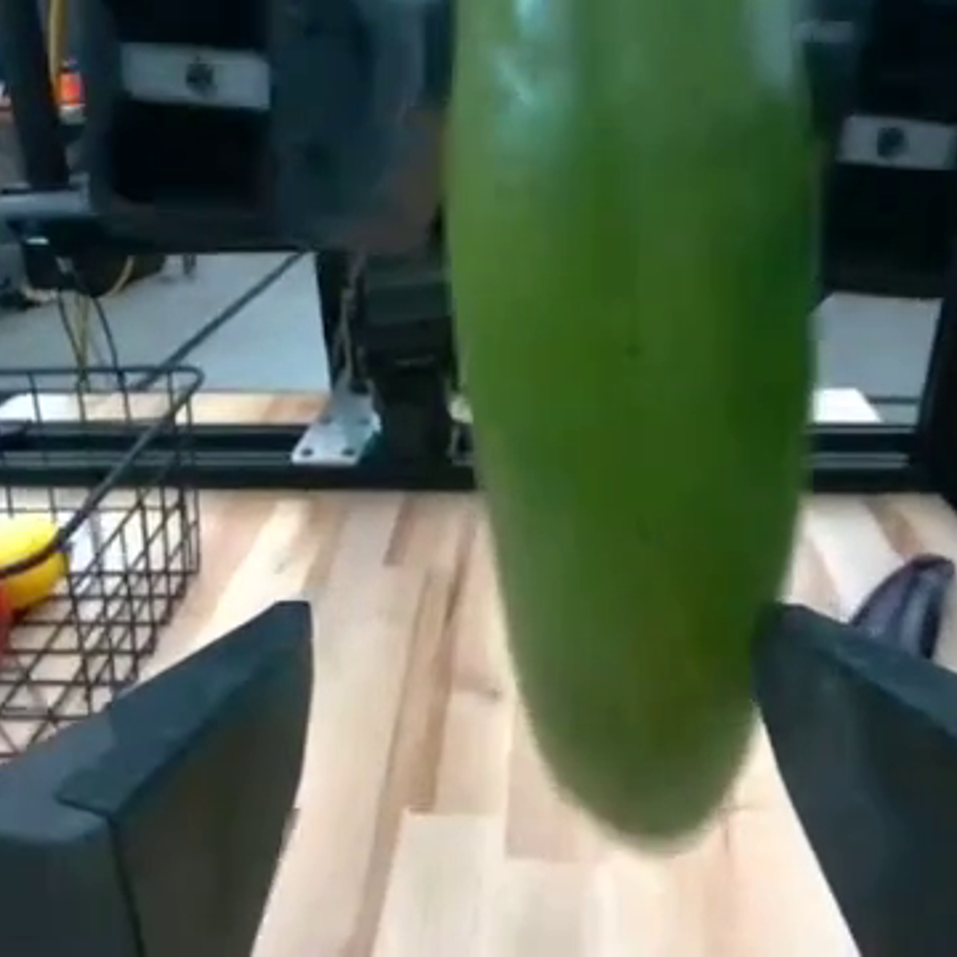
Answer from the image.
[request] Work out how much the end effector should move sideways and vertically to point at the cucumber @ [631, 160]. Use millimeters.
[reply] Right: 8 mm, then up: 57 mm.
